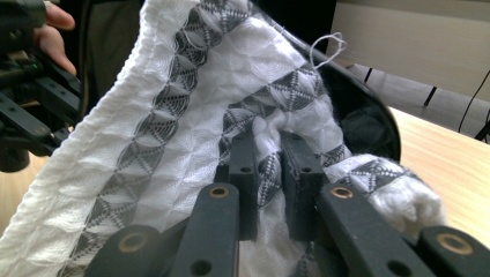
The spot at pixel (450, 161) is 0 in above the table.
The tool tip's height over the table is 7 in.
